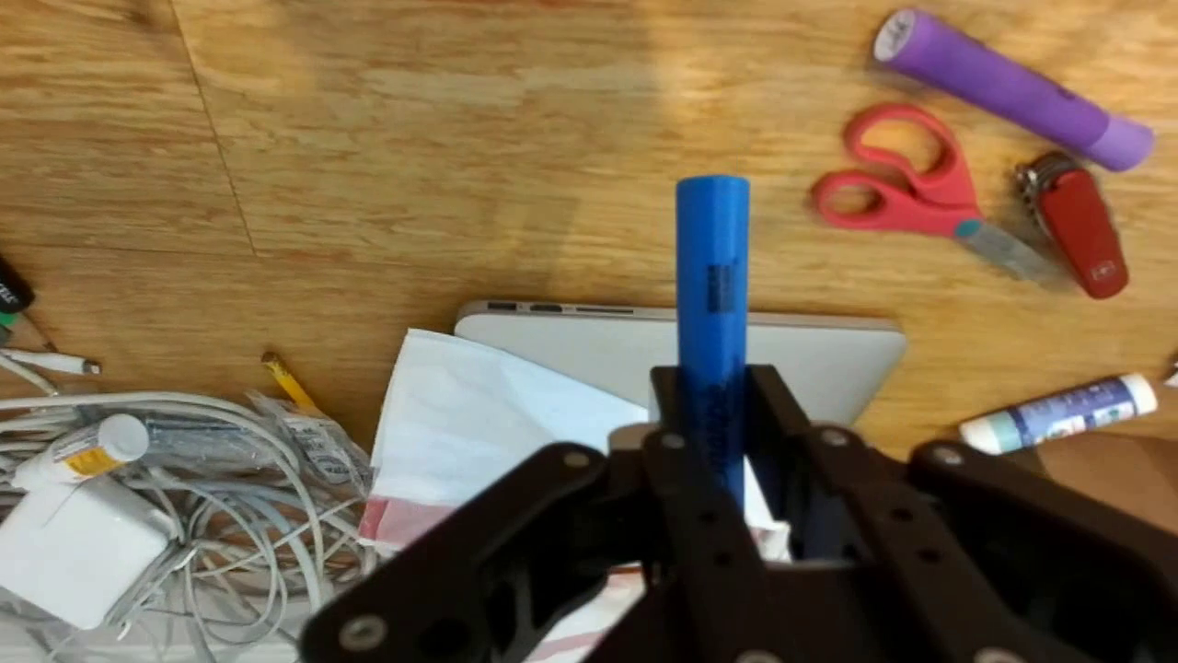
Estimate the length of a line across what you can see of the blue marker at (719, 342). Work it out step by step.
True span ≈ 1.6 cm
Edges: (678, 342), (746, 342)
Span in the image = 746 - 678 = 68 px
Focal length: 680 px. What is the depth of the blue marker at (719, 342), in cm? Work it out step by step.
Distance from the camera = focal length * true span / span in the image = 680 * 1.6 / 68 = 16.0 cm
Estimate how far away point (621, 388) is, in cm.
33.3
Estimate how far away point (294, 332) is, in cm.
31.6
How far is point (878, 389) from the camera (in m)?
0.351
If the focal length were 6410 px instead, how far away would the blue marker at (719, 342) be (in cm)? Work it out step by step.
Distance from the camera = focal length * true span / span in the image = 6410 * 1.6 / 68 = 150.8 cm
